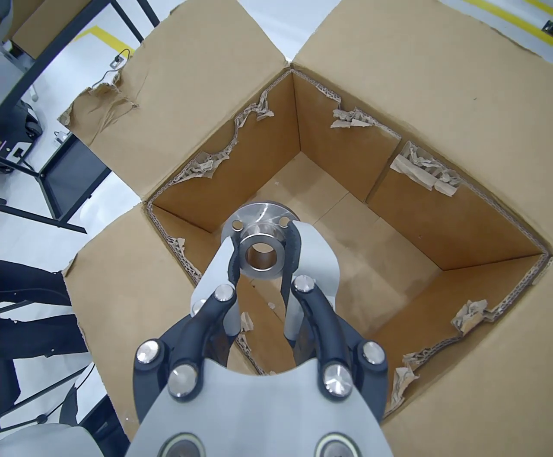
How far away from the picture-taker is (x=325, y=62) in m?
0.21

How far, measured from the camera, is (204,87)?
0.23 m

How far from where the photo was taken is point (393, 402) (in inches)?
5.81

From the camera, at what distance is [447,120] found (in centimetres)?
16.3

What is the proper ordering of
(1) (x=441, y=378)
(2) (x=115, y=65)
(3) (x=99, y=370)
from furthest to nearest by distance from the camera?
(2) (x=115, y=65)
(3) (x=99, y=370)
(1) (x=441, y=378)

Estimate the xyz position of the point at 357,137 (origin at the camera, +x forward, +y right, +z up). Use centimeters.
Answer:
(22.4, 9.4, 10.5)

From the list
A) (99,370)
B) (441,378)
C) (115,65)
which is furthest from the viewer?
(115,65)

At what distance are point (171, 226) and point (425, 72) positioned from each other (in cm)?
30.4

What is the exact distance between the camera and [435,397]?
0.14 metres

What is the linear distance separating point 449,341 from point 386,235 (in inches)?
7.14

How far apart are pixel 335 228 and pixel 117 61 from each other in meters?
2.36

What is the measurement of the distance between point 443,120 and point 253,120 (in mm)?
193

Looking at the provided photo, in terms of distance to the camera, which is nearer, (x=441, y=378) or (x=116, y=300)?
(x=441, y=378)

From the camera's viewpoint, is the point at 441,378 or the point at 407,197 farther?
the point at 407,197

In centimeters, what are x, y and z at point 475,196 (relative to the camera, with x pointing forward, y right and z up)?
(16.0, 16.5, 3.1)

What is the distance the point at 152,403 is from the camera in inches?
2.44

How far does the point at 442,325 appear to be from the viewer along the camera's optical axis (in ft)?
0.59

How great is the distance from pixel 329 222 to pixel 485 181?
0.681 ft

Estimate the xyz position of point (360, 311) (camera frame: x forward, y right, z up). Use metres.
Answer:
(0.302, 0.128, -0.113)

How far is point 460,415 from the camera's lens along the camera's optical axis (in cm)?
13.1

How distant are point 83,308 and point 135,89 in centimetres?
23.9

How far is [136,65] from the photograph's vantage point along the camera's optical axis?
0.21 meters

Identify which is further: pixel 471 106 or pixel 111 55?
pixel 111 55
